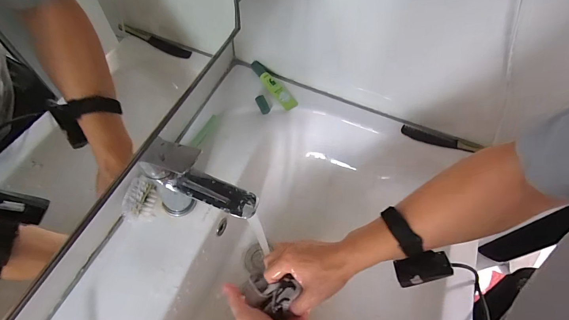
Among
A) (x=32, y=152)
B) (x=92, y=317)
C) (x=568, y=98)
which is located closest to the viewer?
(x=92, y=317)

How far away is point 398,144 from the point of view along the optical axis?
56.1cm

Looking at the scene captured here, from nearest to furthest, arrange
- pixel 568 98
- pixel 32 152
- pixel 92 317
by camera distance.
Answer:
pixel 92 317, pixel 568 98, pixel 32 152

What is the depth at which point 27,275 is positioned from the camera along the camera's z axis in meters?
0.371

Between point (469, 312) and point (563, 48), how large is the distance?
14.27 inches

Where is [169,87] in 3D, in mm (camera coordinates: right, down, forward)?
(-221, -140, 587)

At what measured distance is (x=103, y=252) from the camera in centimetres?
41.5

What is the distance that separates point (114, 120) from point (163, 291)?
0.263 metres

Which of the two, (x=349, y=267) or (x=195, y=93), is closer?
(x=349, y=267)

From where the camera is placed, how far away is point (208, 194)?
1.212ft

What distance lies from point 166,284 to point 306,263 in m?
0.190

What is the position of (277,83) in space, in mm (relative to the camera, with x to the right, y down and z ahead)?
(-13, -145, 577)

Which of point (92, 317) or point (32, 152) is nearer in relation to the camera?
point (92, 317)

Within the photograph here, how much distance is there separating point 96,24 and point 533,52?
0.804 m

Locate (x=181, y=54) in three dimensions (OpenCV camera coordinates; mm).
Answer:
(-208, -213, 616)

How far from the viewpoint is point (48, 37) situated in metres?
0.400

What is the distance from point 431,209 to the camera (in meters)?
0.351

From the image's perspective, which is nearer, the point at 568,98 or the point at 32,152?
the point at 568,98

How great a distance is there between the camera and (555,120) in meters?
0.286

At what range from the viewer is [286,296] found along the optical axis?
406 mm

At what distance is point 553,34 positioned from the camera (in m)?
0.379

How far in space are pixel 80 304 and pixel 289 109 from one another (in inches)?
16.69

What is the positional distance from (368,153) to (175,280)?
39.3 centimetres
